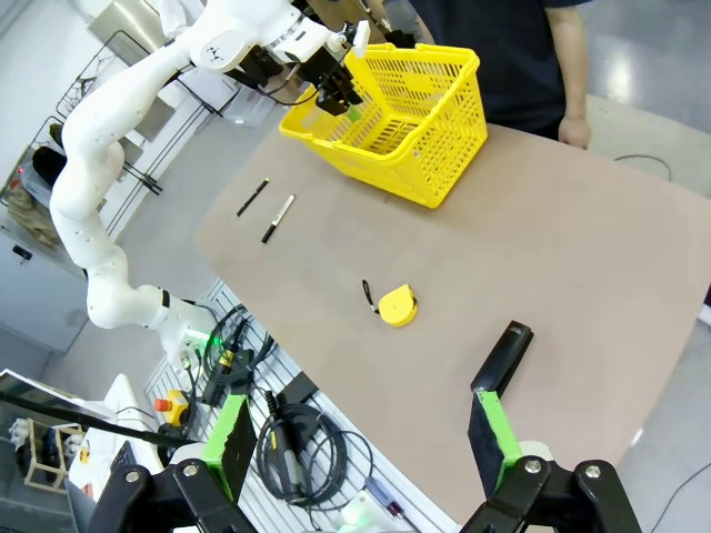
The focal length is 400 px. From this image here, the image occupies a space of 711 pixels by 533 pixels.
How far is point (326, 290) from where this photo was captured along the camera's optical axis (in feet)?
2.52

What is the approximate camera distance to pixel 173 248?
10.039 ft

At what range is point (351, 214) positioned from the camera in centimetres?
82.4

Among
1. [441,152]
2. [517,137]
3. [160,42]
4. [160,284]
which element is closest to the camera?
[441,152]

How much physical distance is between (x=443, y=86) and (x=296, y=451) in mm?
788

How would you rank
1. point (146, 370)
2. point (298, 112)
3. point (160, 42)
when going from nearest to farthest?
point (298, 112)
point (146, 370)
point (160, 42)

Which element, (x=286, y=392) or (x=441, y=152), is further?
(x=286, y=392)

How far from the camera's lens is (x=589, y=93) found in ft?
5.54

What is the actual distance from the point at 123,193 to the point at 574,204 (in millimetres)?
4400

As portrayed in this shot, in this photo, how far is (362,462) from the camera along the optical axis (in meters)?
0.73

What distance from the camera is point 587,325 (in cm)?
48.8

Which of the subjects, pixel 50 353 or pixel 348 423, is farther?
pixel 50 353

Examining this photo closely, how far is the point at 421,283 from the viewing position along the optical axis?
0.66 m

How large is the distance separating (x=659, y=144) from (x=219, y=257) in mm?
1831

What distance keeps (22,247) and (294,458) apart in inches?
150.57

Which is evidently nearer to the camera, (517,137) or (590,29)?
(517,137)

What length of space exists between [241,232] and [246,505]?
0.68 metres

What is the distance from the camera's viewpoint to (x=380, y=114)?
88.0 cm

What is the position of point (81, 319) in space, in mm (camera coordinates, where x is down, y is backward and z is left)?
(462, -3657, 2975)

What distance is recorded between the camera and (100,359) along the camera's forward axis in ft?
10.19

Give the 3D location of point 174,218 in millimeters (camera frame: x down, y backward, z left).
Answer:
(-514, -3295, 1595)

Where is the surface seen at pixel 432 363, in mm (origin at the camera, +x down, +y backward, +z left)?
(131, -591, -115)

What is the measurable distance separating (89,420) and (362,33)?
79.9cm
